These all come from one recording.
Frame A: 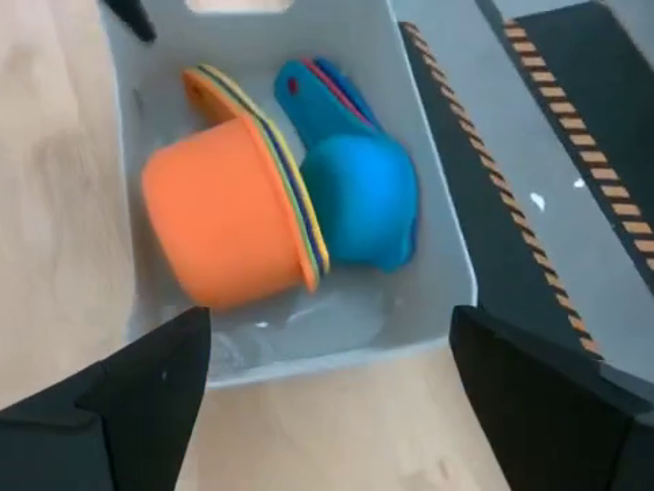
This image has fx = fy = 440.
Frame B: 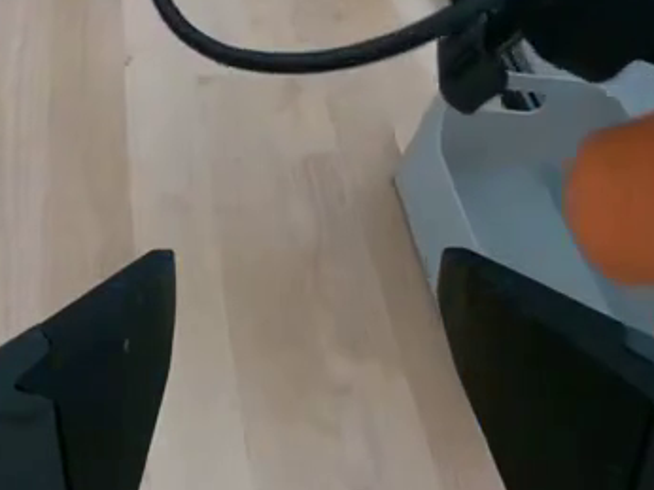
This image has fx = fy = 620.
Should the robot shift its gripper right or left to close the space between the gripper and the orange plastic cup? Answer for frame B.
right
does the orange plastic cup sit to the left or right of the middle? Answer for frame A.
left
